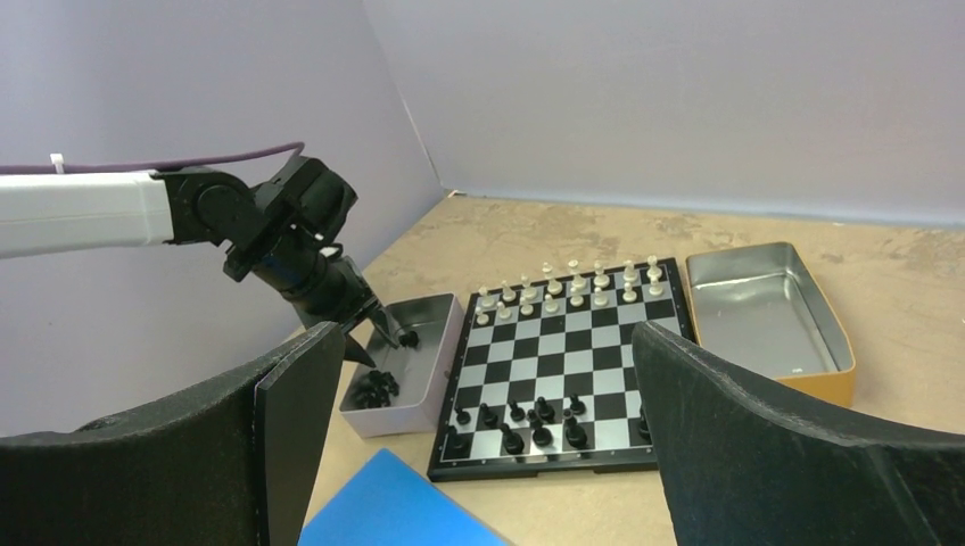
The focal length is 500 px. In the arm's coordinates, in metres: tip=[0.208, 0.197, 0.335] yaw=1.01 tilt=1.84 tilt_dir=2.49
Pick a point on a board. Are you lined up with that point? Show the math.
Board: pixel (544, 355)
Where the gripper would land if lowered straight down: below the image
Offset right in the image: about -0.041 m
Offset up in the image: about 0.305 m
Image right, in the arm's axes = (cos(yaw), sin(yaw)) = (cos(1.01), sin(1.01)) = (0.532, 0.847)
Image up, in the arm's axes = (-sin(yaw), cos(yaw)) = (-0.847, 0.532)
Move = offset right * image right + offset up * image up = -0.041 * (0.532, 0.847) + 0.305 * (-0.847, 0.532) = (-0.280, 0.128) m
New position = tip + move = (0.208, 0.197) + (-0.280, 0.128) = (-0.072, 0.325) m
Distance to move = sqrt((-0.280)^2 + 0.128^2) = 0.308 m
Lined up (within 0.02 m)? 0.308 >= 0.02, so no
